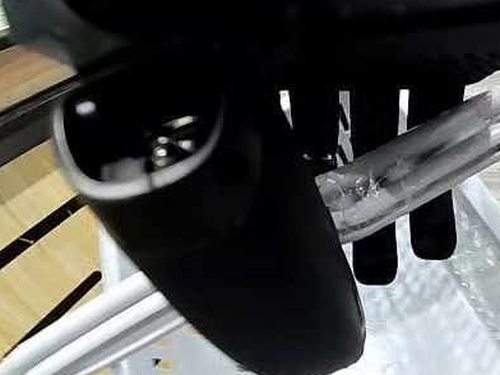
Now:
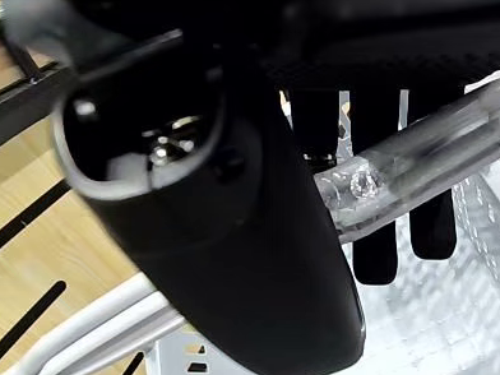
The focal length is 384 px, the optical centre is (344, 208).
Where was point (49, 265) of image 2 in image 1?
[87, 255]
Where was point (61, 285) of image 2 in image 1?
[97, 275]
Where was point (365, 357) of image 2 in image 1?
out of view
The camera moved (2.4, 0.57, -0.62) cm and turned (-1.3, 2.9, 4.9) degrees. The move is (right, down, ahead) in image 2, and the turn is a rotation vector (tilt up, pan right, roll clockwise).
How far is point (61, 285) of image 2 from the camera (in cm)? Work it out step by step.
Match in image 1: (97, 275)
Lens distortion: small
With the camera's turn undone = (97, 275) rotated by (1.3, -2.9, -4.9) degrees = (76, 290)
Parallax in x = 76 - 61 = 15 px
Pixels from centre = 76 - 344 = -268 px
Depth = (focal length · move right - pixels from centre · move ahead) / parallax = (384 · 2.4 - (-268) · (-0.62)) / 15 = (921.6 - 166.16) / 15 = 755.44 / 15 = 50.4 cm
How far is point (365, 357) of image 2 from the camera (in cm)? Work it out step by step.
Match in image 1: out of view, so can't triangulate
Depth ≈ 36.4 cm
